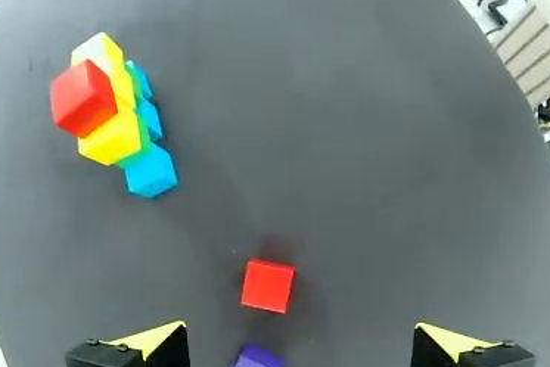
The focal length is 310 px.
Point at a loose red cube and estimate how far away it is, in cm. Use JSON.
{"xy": [266, 285], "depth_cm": 20.3}
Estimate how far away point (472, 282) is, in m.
0.226
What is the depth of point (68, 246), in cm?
23.8
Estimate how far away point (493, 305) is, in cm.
22.3
